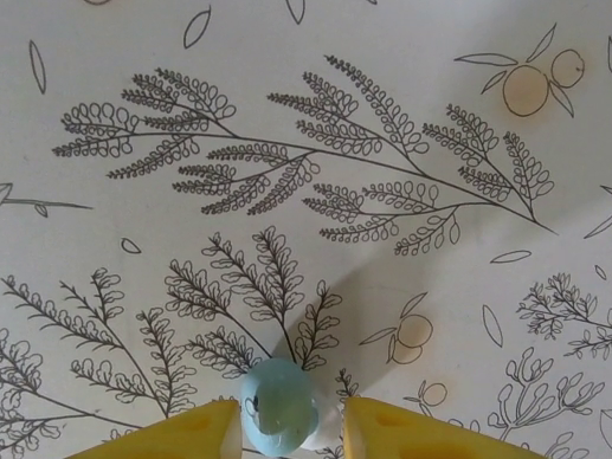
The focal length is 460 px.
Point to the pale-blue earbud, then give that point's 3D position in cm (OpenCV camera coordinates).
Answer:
(278, 407), at (-0.6, 3.7, 9.4)

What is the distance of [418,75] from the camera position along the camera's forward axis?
98 millimetres

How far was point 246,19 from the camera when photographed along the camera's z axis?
0.285 feet

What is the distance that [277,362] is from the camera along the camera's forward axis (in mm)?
103

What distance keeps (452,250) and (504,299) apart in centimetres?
2.2

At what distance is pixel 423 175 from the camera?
104mm

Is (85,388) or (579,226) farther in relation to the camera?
(579,226)

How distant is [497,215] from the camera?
0.111 meters

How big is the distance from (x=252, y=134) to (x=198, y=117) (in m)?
0.011

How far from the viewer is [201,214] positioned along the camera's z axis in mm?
94

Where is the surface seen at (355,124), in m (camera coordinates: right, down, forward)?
(0.010, -0.022, 0.097)

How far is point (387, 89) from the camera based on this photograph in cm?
9.7

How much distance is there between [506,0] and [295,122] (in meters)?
0.051

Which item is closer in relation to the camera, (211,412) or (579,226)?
(211,412)

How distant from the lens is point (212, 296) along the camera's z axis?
0.323 ft

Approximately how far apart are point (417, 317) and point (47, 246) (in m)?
0.083

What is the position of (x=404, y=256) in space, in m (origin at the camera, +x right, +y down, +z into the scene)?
(0.023, 0.006, 0.107)
